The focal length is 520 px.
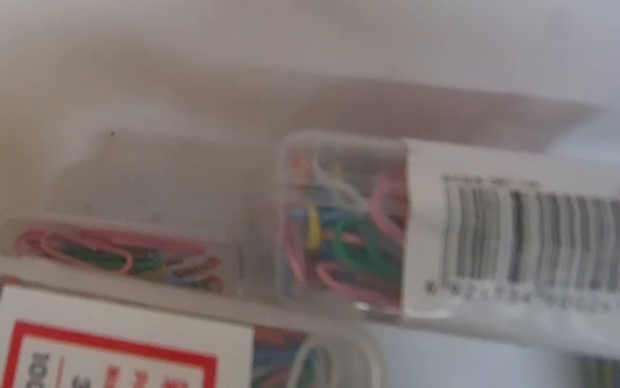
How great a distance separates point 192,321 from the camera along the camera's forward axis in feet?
0.24

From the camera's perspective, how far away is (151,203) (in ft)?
0.39

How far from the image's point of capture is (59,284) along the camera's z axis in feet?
0.23

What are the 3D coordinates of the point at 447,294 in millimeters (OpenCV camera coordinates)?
(17, 12, 83)

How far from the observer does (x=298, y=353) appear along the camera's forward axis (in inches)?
3.03

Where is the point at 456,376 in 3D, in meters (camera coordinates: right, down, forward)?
(0.028, 0.036, 0.131)

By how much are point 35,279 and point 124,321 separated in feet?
0.05

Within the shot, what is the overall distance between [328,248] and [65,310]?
0.04 meters

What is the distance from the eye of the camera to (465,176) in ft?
0.28

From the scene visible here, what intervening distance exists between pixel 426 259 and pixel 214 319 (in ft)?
0.10

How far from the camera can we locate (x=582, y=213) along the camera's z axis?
87mm

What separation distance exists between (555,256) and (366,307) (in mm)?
26

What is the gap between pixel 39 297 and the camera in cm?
6.7

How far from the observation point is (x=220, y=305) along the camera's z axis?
2.97 inches

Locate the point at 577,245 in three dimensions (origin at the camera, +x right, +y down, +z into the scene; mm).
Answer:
(34, 6, 87)

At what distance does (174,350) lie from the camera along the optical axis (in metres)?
0.07
